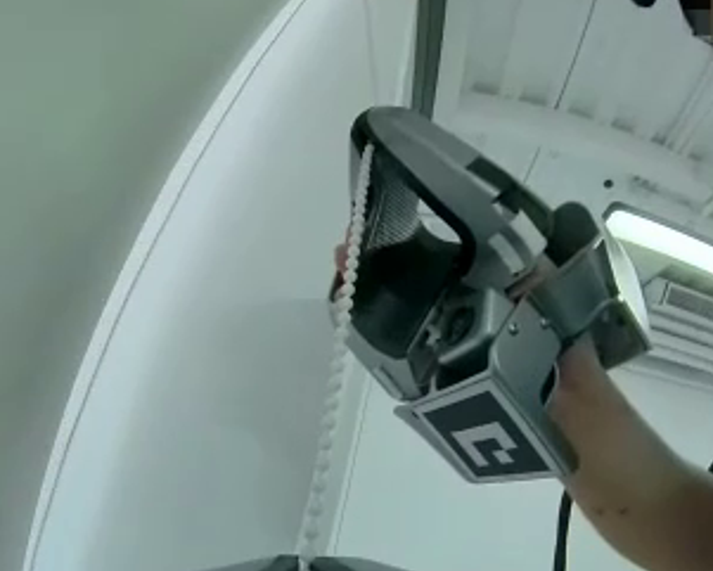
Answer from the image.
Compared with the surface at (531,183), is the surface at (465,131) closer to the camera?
Yes.
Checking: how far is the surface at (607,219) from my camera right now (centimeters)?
175 cm.
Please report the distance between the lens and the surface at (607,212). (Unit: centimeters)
175 cm.
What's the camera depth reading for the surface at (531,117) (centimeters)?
165 cm.
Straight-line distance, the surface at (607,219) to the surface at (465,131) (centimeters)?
84 cm.
